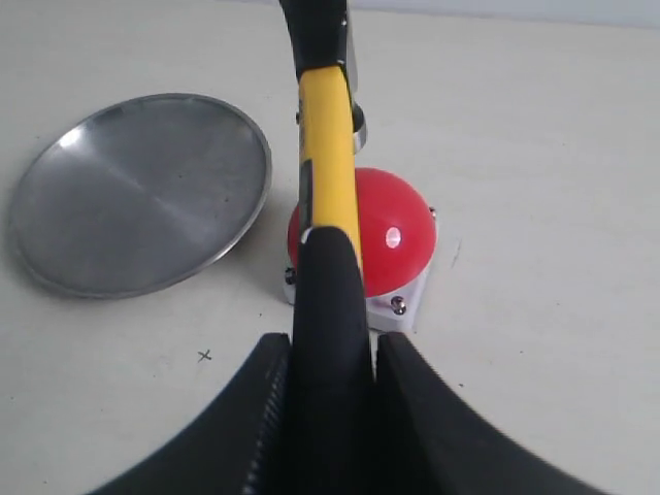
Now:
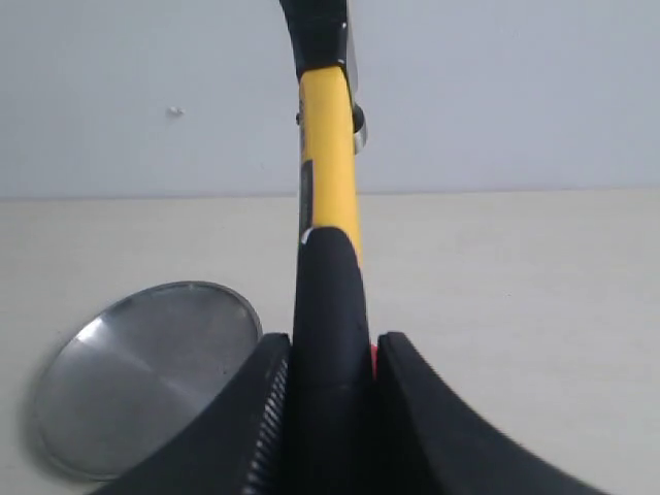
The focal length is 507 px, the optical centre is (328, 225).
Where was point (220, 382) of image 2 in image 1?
[221, 208]
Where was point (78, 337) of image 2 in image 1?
[60, 144]
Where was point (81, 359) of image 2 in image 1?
[63, 169]
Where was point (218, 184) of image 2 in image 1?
out of view
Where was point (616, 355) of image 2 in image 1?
out of view
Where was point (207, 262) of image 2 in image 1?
[209, 75]
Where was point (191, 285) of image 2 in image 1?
[189, 98]
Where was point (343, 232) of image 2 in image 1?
moved
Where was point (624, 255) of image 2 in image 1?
out of view
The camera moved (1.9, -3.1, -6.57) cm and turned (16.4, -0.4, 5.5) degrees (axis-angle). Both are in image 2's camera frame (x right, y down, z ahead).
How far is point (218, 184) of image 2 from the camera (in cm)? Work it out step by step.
Same point in image 1: out of view, so can't triangulate
Depth by eye ≈ 68.0 cm
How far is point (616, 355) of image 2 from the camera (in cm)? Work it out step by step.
Same point in image 1: out of view, so can't triangulate
Depth by eye ≈ 40.4 cm
